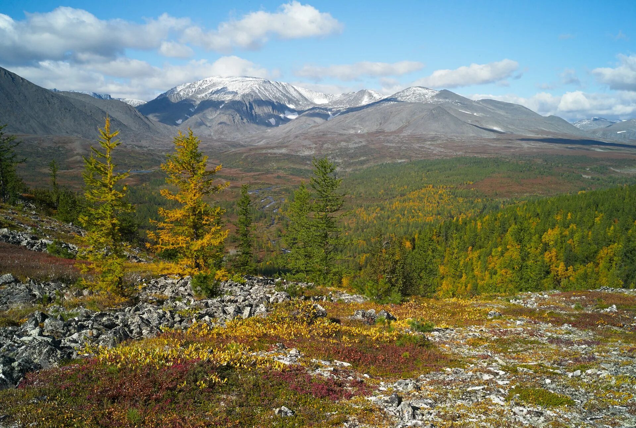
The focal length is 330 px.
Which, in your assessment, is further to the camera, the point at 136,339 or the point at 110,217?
the point at 110,217

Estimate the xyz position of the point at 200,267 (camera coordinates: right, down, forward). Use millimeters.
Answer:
(-10145, 4594, 28672)

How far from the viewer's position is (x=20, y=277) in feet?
76.7

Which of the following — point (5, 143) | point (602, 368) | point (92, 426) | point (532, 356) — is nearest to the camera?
point (92, 426)

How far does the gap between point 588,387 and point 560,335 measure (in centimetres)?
983

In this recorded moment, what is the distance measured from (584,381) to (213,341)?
15.1 m

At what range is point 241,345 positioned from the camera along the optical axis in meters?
14.4

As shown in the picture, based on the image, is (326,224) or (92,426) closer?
(92,426)

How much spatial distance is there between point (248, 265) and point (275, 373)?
4527cm

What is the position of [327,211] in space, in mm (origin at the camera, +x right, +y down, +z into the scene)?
(1144, -361, 40344)

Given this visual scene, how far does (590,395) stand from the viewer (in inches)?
455

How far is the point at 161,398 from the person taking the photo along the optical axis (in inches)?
388

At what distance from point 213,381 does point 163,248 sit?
19155 mm

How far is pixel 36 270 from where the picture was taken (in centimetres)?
2592

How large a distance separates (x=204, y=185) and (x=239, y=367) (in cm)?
1879

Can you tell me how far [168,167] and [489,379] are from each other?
85.2 ft

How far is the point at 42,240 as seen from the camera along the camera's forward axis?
1448 inches

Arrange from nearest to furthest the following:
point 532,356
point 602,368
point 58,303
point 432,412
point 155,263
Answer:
point 432,412 < point 602,368 < point 532,356 < point 58,303 < point 155,263

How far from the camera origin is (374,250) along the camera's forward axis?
58.7 metres

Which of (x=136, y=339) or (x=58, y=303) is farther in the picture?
(x=58, y=303)

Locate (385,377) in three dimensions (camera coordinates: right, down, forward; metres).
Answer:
(2.80, 6.80, 13.88)

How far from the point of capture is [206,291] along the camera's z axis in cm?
2470

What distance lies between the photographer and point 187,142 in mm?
27406
